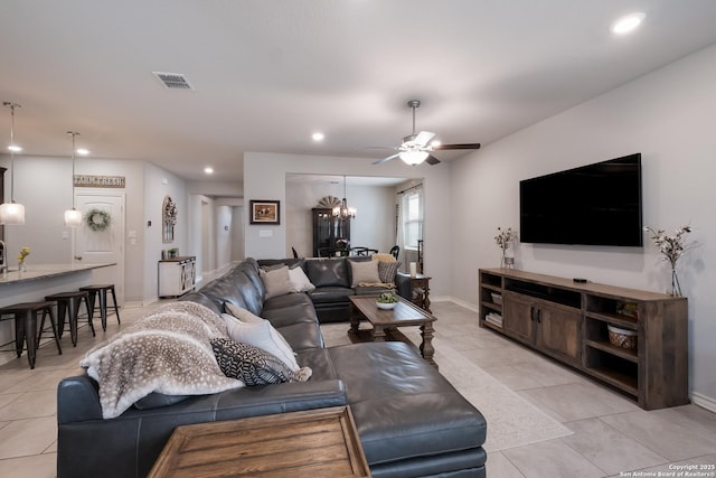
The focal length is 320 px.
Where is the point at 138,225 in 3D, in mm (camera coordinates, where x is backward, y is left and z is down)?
(-5680, 3926, -240)

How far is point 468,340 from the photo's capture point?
371 cm

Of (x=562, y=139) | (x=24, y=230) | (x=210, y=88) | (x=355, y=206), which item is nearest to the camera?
(x=210, y=88)

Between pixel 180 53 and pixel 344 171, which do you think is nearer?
pixel 180 53

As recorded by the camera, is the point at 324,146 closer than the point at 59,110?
No

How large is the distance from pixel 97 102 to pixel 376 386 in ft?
12.7

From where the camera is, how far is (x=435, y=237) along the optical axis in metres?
5.88

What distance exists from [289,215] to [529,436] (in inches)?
314

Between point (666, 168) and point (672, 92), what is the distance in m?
0.60

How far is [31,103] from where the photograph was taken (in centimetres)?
327

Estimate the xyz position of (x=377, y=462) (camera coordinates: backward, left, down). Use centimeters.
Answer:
(-125, -8, 88)

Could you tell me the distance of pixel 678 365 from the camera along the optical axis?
7.63 ft

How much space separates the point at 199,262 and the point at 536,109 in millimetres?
8516

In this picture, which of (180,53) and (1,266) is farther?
(1,266)

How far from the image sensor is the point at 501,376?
2793 mm

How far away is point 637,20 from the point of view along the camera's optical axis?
204cm

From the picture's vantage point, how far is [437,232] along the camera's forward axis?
5.89m

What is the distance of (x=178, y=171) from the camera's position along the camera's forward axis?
22.6 feet

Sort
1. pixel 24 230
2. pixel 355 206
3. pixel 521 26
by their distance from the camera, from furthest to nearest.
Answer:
pixel 355 206
pixel 24 230
pixel 521 26

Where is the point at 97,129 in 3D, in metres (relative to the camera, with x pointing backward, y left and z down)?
(-4.07, 3.33, -1.40)

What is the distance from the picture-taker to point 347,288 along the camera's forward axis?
15.9 ft

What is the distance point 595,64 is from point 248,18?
2.66 meters

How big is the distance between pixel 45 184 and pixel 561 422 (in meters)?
7.74
